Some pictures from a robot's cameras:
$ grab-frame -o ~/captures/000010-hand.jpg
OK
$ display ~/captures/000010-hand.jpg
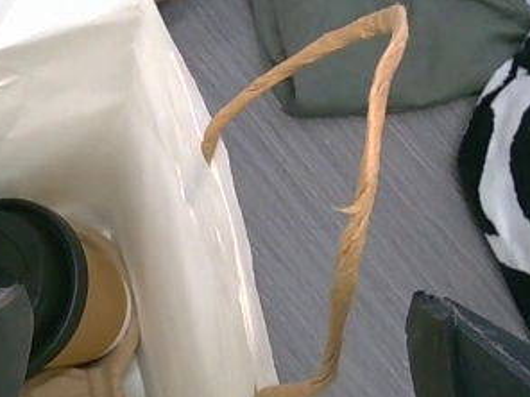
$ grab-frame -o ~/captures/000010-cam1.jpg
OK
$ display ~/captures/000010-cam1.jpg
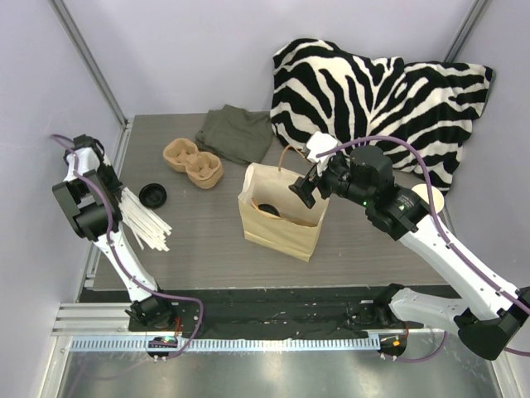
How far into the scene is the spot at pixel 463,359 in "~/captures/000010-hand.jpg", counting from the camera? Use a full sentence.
The spot at pixel 463,359 in "~/captures/000010-hand.jpg" lies at roughly 124 mm from the camera.
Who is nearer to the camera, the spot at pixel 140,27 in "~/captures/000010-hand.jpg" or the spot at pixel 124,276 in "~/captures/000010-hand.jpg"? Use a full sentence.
Of the spot at pixel 140,27 in "~/captures/000010-hand.jpg" and the spot at pixel 124,276 in "~/captures/000010-hand.jpg", the one in front from the camera's view is the spot at pixel 140,27 in "~/captures/000010-hand.jpg".
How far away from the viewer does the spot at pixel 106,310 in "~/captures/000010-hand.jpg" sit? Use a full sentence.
Looking through the camera, the spot at pixel 106,310 in "~/captures/000010-hand.jpg" is about 370 mm away.
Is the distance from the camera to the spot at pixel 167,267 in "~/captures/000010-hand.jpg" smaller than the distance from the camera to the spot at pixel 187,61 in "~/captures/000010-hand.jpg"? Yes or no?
yes
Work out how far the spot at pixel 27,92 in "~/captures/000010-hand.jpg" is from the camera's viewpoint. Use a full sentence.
Seen from the camera, the spot at pixel 27,92 in "~/captures/000010-hand.jpg" lies at a depth of 279 mm.
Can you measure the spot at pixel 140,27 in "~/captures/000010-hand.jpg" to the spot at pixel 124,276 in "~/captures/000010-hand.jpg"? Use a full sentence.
The spot at pixel 140,27 in "~/captures/000010-hand.jpg" and the spot at pixel 124,276 in "~/captures/000010-hand.jpg" are 186 mm apart.
